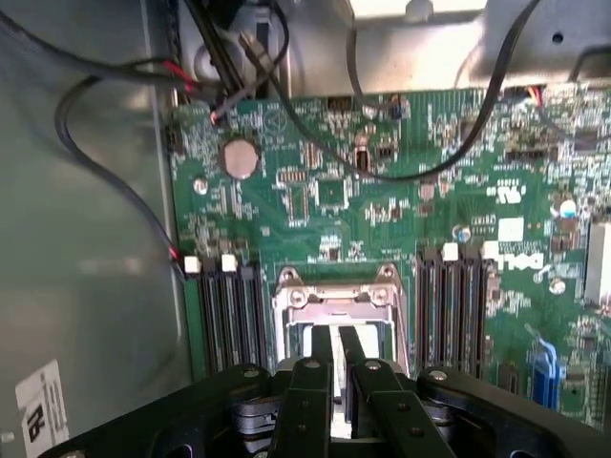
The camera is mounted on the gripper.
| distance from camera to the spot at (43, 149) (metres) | 0.12 |
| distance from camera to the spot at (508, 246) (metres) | 0.20 |
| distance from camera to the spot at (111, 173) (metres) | 0.15 |
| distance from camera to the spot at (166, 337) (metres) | 0.21 |
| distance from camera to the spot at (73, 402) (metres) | 0.13 |
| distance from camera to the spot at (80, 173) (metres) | 0.14 |
